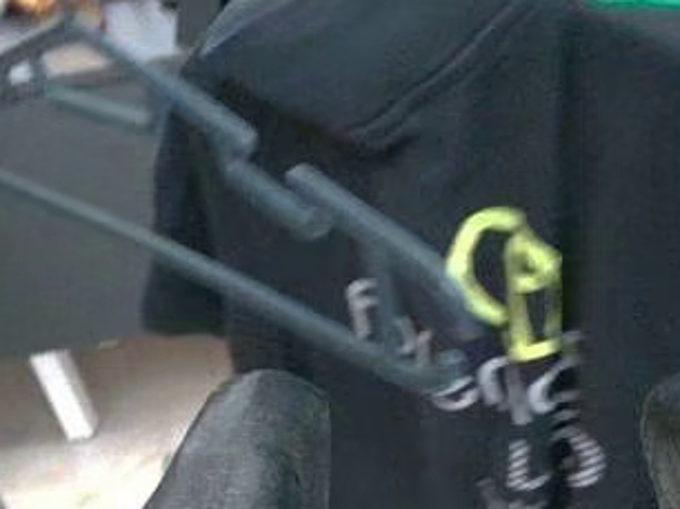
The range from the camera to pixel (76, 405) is 1255 millimetres.
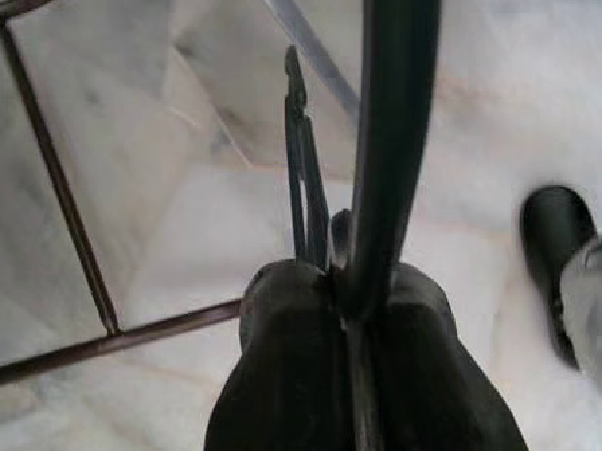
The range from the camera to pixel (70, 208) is 726 millimetres.
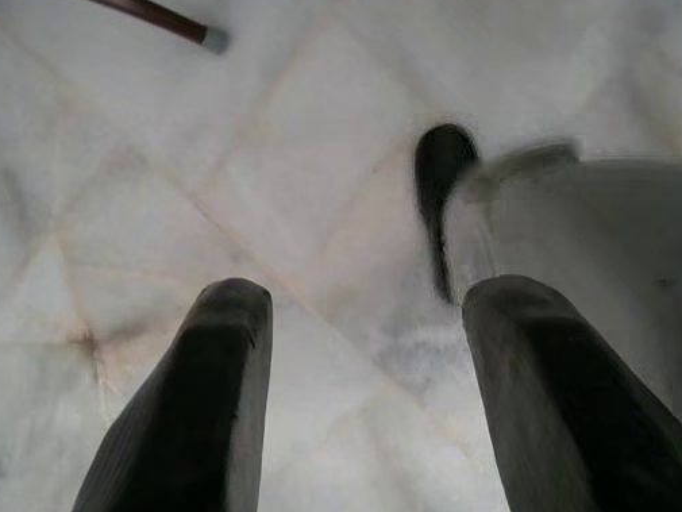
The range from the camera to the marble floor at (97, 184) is 631 millimetres.
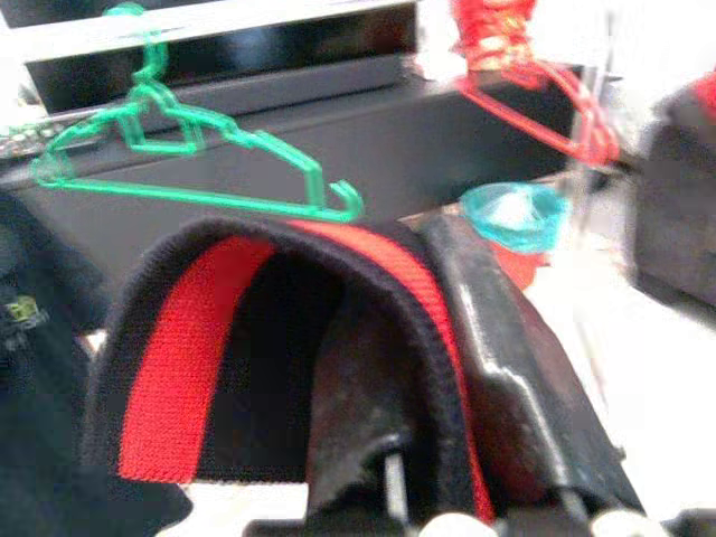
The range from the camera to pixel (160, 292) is 74 millimetres.
